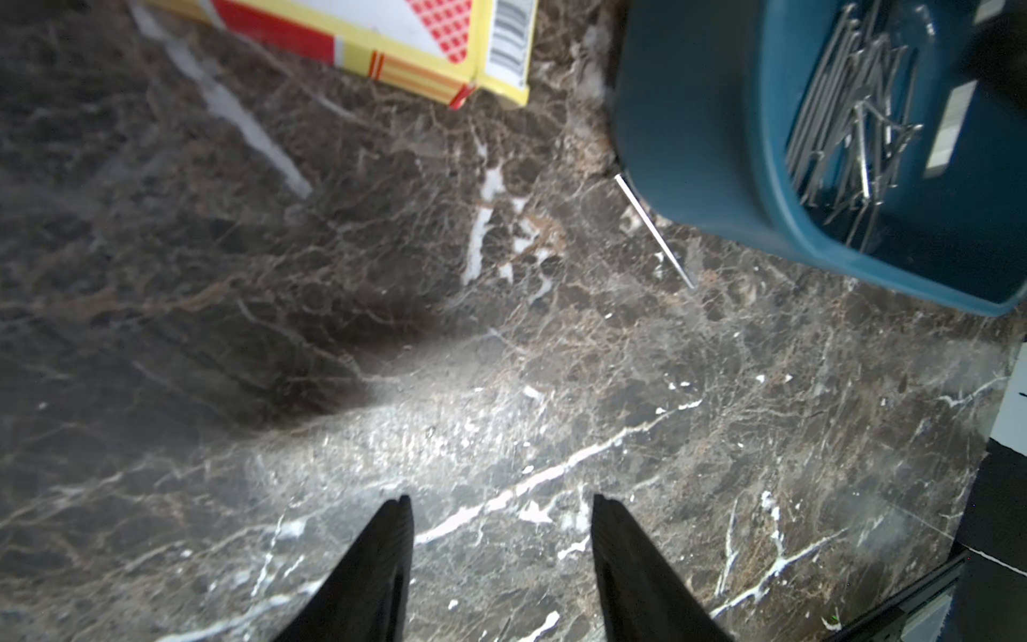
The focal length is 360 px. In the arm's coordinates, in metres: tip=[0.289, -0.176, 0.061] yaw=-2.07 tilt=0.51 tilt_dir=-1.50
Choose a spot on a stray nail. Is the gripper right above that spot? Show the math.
Stray nail: pixel (655, 234)
Spot straight below the gripper: (451, 431)
Gap right in the image ≈ 0.094 m
Gap up in the image ≈ 0.068 m
Image right, in the arm's axes = (cos(yaw), sin(yaw)) = (cos(-2.07), sin(-2.07)) = (-0.479, -0.878)
Image up, in the arm's axes = (-sin(yaw), cos(yaw)) = (0.878, -0.479)
Move = gap right · image right + gap up · image up = 0.094 · (-0.479, -0.878) + 0.068 · (0.878, -0.479) = (0.015, -0.115) m
Goal = tip + move = (0.289, -0.176) + (0.015, -0.115) = (0.304, -0.291) m
Length of the move = √(0.015² + (-0.115)²) = 0.116 m
Lined up (within 0.02 m)? 0.116 ≥ 0.02, so no
